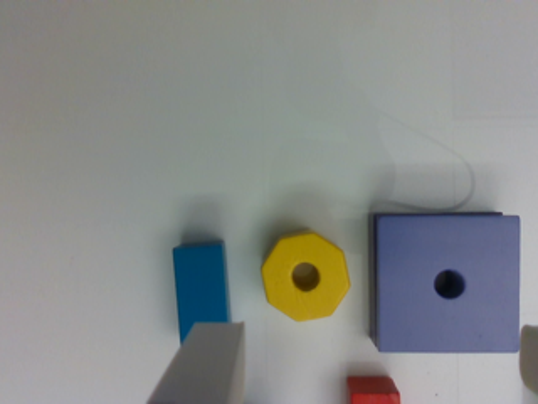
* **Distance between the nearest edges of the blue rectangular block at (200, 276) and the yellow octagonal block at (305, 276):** 2.1 cm
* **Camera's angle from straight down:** 2 degrees
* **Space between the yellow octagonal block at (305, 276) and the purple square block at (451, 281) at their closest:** 1.5 cm
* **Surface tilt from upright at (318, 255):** 89 degrees
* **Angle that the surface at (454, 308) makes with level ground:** 0 degrees
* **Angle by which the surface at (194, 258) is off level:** 2 degrees
